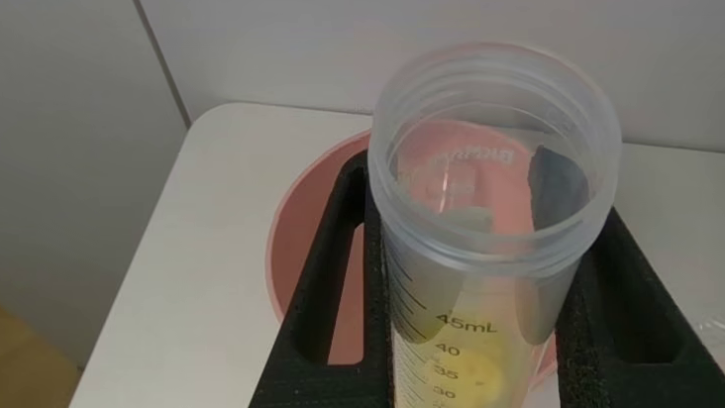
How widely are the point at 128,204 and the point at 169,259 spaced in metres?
0.234

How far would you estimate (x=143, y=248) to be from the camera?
15.42 inches

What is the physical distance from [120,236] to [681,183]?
51.9cm

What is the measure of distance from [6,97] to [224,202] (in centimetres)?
20.6

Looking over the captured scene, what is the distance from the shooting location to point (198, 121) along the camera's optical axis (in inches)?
17.41

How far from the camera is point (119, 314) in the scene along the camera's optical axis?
1.212 feet

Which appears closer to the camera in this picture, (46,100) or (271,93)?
(271,93)

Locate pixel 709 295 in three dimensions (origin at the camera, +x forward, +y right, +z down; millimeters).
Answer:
(346, 196, 52)

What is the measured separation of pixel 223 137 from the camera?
432 mm

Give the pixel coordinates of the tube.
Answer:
[477, 272]

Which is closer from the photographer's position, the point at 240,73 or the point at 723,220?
the point at 723,220

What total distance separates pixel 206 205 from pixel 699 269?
297 millimetres

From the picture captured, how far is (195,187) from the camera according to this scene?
412 mm

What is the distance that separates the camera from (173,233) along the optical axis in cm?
39.5

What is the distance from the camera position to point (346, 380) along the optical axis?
3.03 inches

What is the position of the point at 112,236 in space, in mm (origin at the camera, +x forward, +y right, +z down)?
(660, -249, 32)

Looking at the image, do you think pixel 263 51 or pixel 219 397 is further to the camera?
pixel 263 51

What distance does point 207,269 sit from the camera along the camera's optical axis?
379 mm
